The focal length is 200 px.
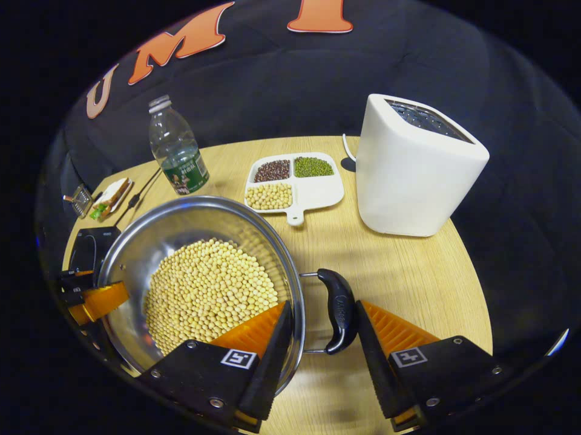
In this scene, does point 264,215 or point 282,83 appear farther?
point 282,83

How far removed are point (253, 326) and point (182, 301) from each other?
0.127 m

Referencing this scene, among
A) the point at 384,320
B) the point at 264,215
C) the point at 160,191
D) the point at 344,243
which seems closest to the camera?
the point at 384,320

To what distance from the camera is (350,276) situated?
0.193m

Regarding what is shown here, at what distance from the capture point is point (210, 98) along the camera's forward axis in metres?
0.411

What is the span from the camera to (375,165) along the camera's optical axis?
0.175 m

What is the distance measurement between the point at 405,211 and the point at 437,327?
154 millimetres

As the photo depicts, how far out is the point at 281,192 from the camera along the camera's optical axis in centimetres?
27.7

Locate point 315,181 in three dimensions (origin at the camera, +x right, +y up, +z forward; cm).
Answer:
(3.7, 6.3, 29.1)

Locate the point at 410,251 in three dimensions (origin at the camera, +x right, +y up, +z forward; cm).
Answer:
(14.6, -4.7, 20.2)

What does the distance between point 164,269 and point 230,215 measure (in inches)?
5.11

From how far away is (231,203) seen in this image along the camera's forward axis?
18.8cm

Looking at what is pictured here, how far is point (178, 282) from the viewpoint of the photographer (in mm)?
192

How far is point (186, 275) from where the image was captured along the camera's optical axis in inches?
7.84

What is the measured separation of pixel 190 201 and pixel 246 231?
0.081 m

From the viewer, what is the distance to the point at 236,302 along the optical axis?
0.172 meters

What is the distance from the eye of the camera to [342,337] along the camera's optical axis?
4.04 inches

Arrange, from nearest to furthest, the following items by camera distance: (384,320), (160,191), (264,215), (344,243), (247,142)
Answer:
1. (384,320)
2. (344,243)
3. (264,215)
4. (160,191)
5. (247,142)

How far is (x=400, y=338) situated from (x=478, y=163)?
0.177 meters

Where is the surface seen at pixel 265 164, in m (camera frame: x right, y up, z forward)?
(-0.050, 0.114, 0.352)

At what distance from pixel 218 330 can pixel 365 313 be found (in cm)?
14.0
